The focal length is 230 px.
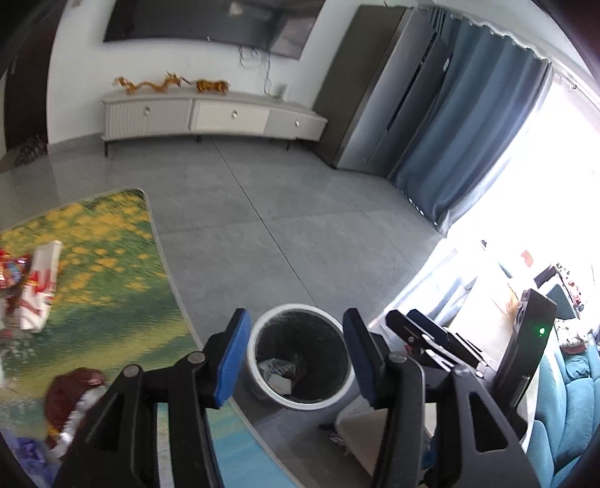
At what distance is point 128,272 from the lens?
230mm

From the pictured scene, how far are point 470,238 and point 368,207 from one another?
131.5cm

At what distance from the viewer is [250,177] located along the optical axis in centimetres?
137.8

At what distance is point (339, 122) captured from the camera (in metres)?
1.743

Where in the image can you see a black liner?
[259, 353]

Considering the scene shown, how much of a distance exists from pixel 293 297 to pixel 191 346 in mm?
679

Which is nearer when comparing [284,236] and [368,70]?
[284,236]

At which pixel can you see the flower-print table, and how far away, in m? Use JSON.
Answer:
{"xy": [113, 285], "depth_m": 0.210}

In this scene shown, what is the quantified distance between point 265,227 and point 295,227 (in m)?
0.165

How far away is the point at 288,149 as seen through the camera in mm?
1927

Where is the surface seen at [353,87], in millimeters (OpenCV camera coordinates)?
(473, -1389, 1528)

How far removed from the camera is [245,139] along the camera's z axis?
178.9 centimetres

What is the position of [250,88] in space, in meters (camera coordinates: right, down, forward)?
(-0.383, -1.359, 1.515)

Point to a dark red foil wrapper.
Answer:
(71, 390)

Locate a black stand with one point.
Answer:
(525, 349)

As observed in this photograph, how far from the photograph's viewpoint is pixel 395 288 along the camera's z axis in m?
1.137

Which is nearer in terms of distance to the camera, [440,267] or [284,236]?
[284,236]

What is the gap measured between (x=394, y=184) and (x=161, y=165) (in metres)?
2.236

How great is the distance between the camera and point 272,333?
0.528m

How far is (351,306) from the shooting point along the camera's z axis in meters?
0.951

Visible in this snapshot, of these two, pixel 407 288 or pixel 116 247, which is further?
pixel 407 288
